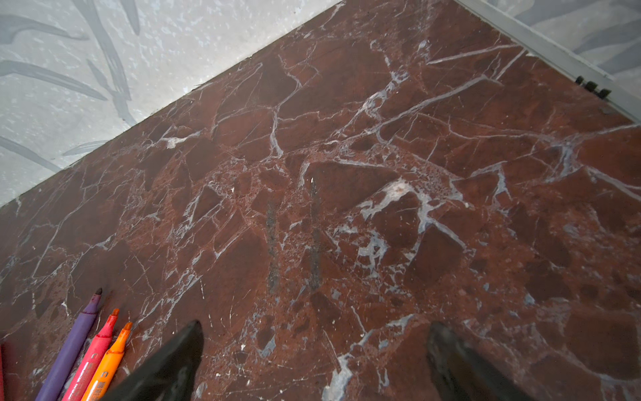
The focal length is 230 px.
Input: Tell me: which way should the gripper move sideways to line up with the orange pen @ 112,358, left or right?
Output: left
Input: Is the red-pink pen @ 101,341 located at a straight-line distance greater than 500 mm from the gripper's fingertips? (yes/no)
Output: no
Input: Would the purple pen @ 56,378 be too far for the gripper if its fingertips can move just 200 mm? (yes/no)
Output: yes
